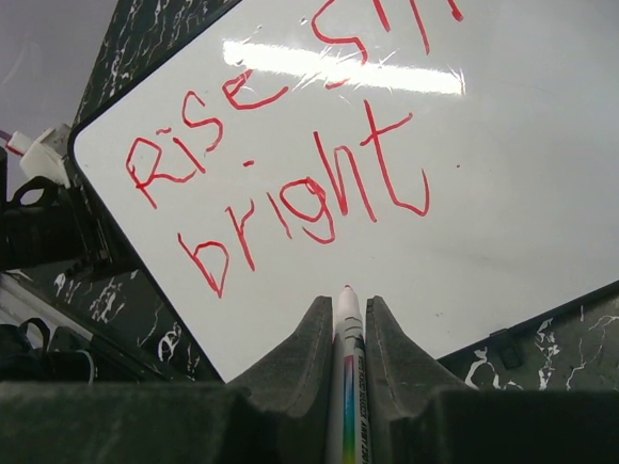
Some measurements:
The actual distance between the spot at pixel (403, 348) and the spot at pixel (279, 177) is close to 25.6 centimeters.
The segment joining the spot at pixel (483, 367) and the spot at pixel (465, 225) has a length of 12.1 centimeters.
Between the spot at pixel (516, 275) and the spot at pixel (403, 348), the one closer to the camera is the spot at pixel (403, 348).
